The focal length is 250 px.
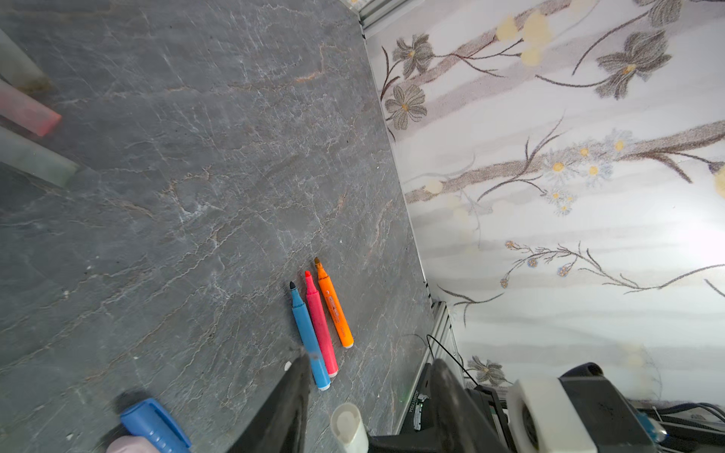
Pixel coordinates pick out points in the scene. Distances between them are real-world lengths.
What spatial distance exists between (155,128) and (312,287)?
0.20m

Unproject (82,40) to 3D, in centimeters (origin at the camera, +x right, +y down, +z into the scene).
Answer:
(-19.0, -11.4, 16.8)

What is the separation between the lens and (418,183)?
0.68m

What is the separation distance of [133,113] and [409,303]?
499mm

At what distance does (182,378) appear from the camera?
18.6cm

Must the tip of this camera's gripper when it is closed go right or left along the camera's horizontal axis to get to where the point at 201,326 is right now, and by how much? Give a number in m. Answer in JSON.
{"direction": "left", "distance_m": 0.133}

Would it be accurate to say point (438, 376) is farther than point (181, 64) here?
No

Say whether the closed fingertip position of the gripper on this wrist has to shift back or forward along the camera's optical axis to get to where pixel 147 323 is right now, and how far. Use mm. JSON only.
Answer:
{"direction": "forward", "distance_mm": 78}

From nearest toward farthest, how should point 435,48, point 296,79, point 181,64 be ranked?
point 181,64 < point 296,79 < point 435,48

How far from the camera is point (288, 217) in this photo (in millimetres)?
293

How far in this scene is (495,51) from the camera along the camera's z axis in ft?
1.73

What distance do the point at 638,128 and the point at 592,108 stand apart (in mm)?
83

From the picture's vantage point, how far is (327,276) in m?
0.31

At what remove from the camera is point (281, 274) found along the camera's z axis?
10.74 inches

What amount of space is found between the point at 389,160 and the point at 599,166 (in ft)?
1.37

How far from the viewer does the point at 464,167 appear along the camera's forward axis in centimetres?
61.6

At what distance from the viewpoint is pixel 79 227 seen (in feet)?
0.50

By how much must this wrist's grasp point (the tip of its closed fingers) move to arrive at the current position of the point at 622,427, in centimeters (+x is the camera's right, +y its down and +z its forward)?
(10.8, 3.1, 1.2)

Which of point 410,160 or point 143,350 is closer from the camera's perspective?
point 143,350

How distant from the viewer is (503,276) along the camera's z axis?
25.47 inches

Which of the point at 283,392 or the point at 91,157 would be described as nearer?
the point at 283,392

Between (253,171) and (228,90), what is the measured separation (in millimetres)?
78

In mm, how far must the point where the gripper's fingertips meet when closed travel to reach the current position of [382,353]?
359

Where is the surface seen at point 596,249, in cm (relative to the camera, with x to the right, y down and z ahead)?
(49.1, 5.1, 54.4)

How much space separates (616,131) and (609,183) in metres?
0.09

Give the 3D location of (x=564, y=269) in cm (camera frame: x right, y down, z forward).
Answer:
(45.0, 9.7, 58.2)

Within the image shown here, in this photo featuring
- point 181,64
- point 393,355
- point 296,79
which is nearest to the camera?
point 181,64
